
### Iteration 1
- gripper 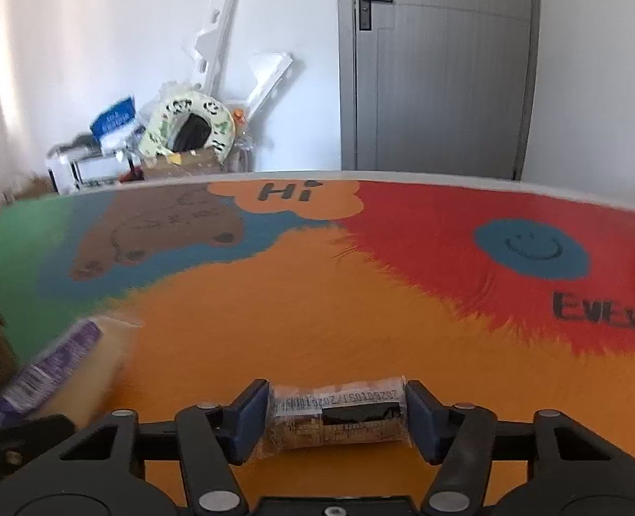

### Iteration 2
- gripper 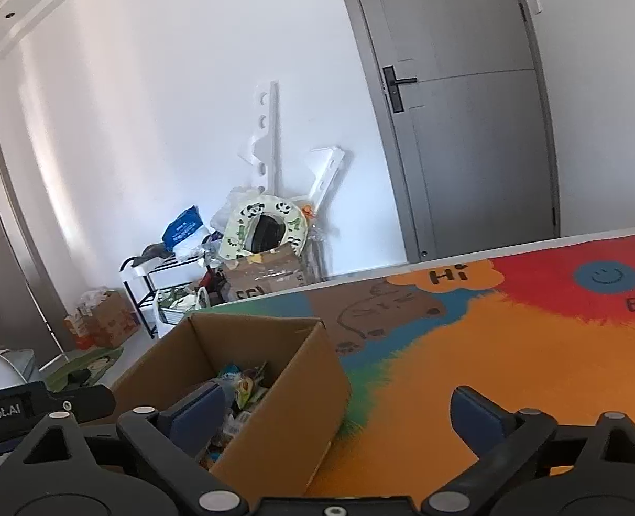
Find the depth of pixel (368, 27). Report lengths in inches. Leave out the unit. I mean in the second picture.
62.6
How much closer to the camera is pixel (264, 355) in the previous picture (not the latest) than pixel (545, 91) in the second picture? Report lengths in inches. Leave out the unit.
52.6
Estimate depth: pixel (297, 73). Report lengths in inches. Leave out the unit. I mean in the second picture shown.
67.9
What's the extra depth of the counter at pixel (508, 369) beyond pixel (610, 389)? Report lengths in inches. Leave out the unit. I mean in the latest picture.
2.7
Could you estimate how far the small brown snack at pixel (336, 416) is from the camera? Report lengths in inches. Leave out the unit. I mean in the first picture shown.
4.7
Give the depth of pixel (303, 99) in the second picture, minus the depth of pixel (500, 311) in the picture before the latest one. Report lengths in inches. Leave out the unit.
61.6
